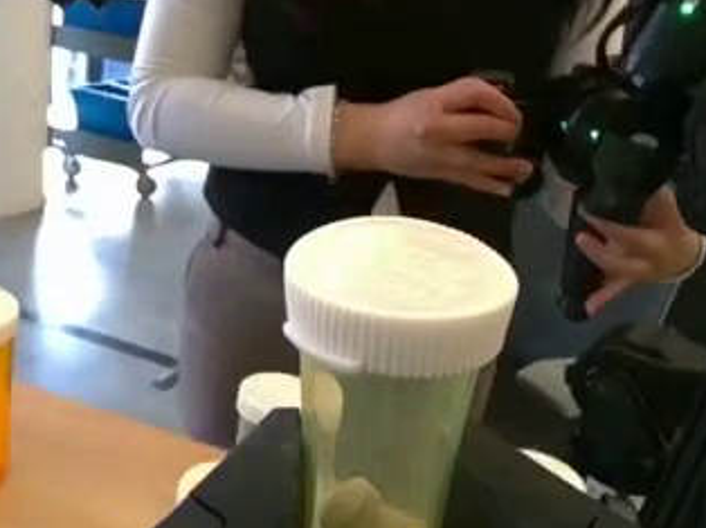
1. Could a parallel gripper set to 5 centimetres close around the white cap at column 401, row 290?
Yes.
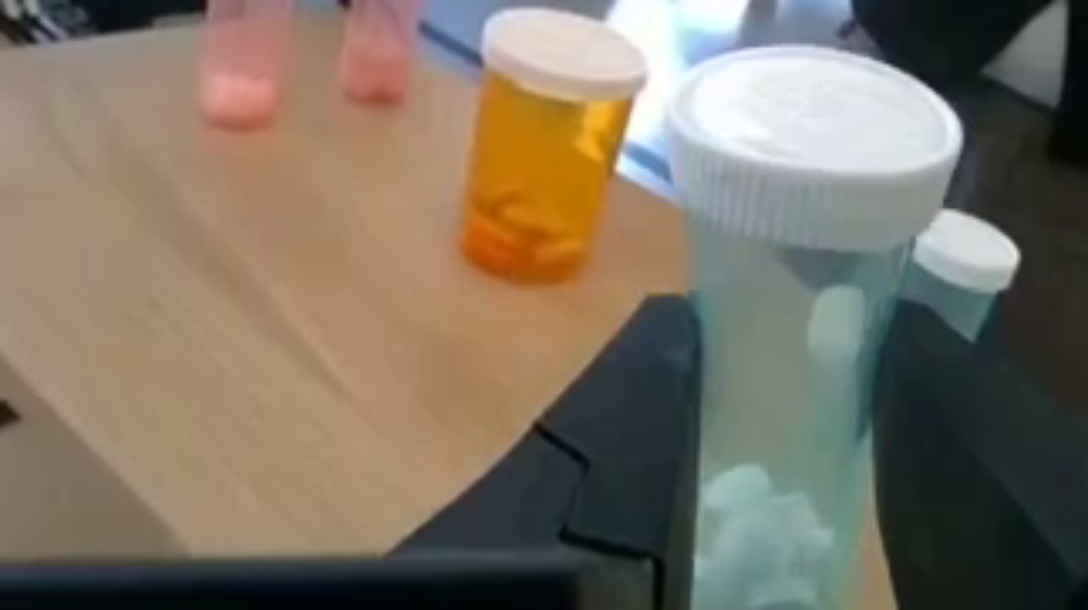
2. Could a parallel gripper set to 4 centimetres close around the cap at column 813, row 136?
Yes.
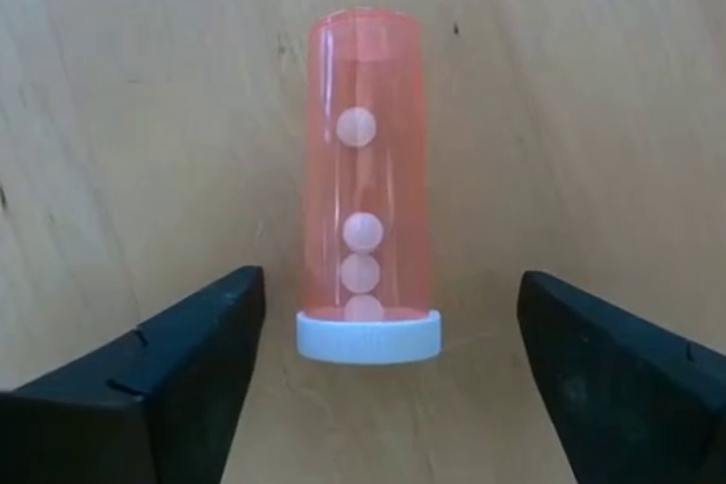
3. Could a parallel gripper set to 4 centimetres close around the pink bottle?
Yes.
